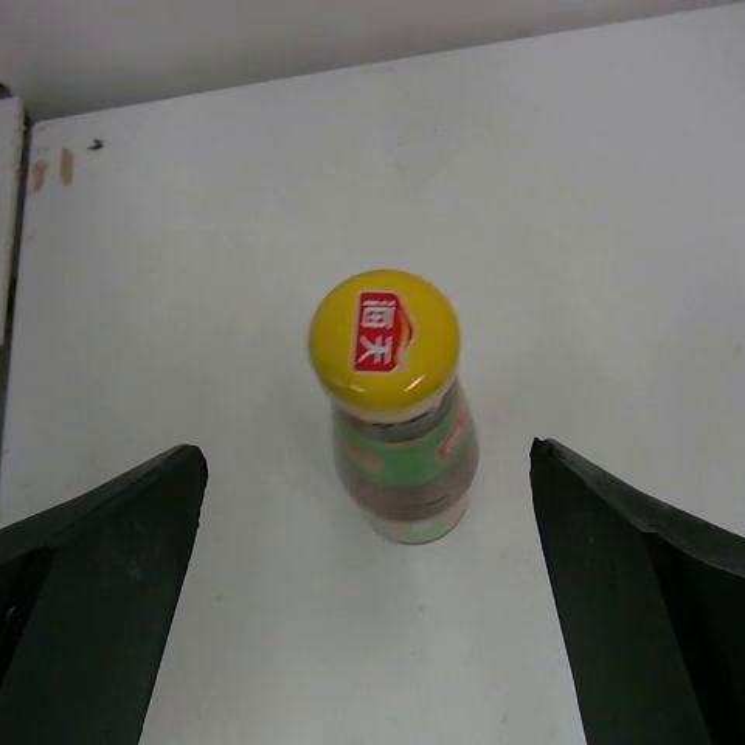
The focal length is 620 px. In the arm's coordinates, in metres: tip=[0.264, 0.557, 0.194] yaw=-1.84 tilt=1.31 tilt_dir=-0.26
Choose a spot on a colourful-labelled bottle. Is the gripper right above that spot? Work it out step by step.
Colourful-labelled bottle: pixel (382, 329)
Going straight down, the gripper lands at: (366, 456)
Gap right in the image ≈ 0.006 m
Gap up in the image ≈ 0.016 m
Image right, in the arm's axes = (cos(yaw), sin(yaw)) = (cos(-1.84), sin(-1.84)) = (-0.266, -0.964)
Image up, in the arm's axes = (-sin(yaw), cos(yaw)) = (0.964, -0.266)
Move = gap right × image right + gap up × image up = 0.006 × (-0.266, -0.964) + 0.016 × (0.964, -0.266) = (0.014, -0.010) m
New position = tip + move = (0.264, 0.557) + (0.014, -0.010) = (0.278, 0.547) m
Length of the move = √(0.014² + (-0.010)²) = 0.017 m
Lined up (within 0.02 m)? 0.017 < 0.02, so yes
